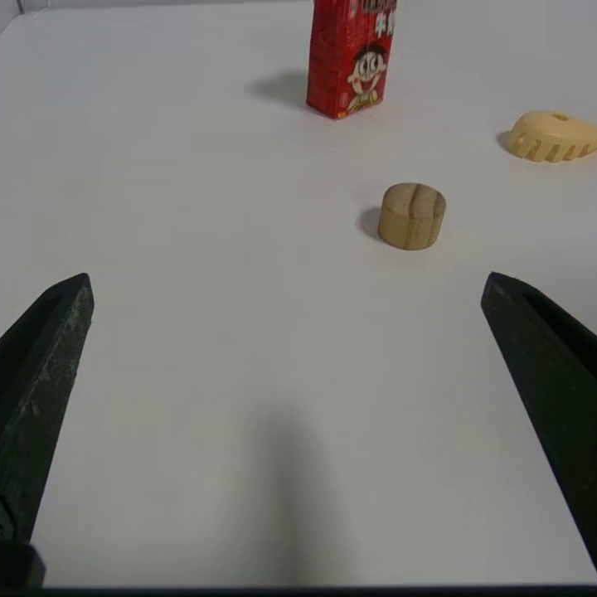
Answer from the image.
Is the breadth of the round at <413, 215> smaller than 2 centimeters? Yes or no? No.
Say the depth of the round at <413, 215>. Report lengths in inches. 10.4
